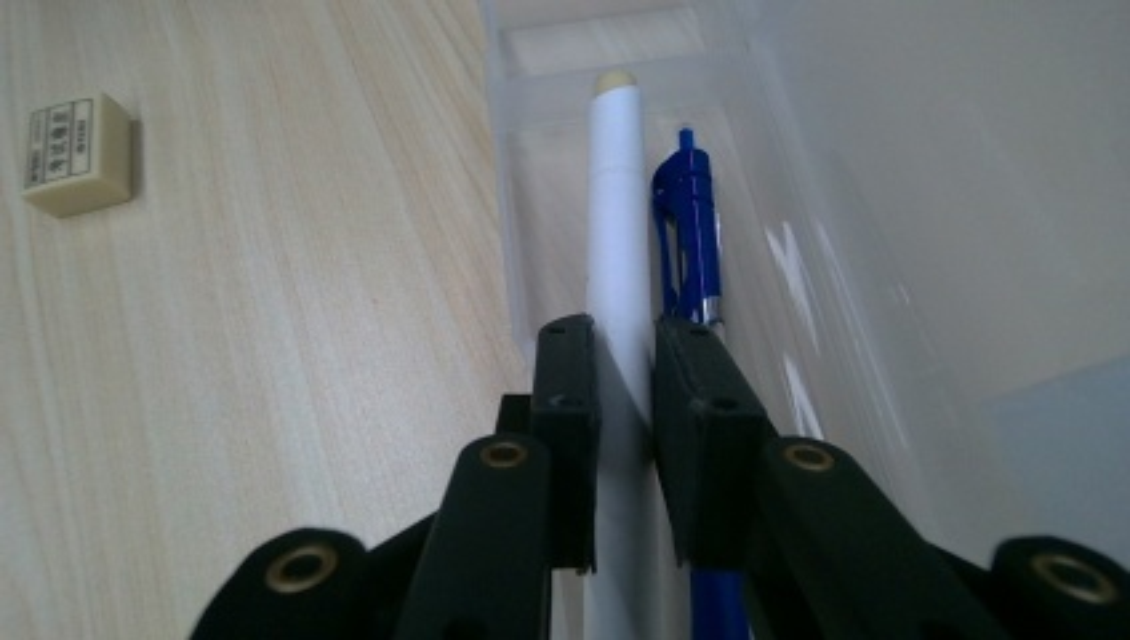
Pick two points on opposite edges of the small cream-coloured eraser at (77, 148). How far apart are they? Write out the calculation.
True size ≈ 3.3 cm
Edge pixels: (77, 100), (77, 212)
Size in pixels = 212 − 100 = 112 px
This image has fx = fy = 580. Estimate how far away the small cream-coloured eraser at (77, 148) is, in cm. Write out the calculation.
Depth = focal length × true size ÷ size in pixels = 580 × 3.3 ÷ 112 = 17.1 cm
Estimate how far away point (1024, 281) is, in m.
0.147
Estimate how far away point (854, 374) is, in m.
0.140
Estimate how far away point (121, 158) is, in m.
0.170
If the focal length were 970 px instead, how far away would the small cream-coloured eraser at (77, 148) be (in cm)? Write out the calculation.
Depth = focal length × true size ÷ size in pixels = 970 × 3.3 ÷ 112 = 28.6 cm
